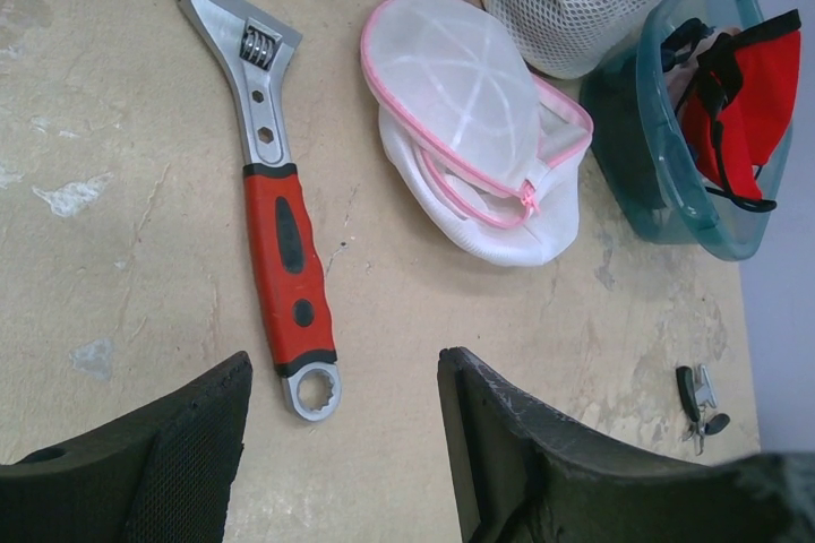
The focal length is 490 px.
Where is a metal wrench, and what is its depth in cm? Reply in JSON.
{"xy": [252, 42], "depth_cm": 25.3}
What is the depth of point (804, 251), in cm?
63.2
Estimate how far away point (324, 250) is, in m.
0.278
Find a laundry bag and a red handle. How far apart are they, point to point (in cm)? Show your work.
Laundry bag: at (486, 135), depth ≈ 30.3 cm
Red handle: at (289, 272), depth ≈ 24.6 cm
Gap in the image plane ≈ 14.1 cm
Depth gap = 30.3 - 24.6 = 5.7 cm
Distance = √(gap in the image plane² + depth gap²) = √(14.1² + 5.7²) = 15.2 cm
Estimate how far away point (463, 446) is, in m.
0.126
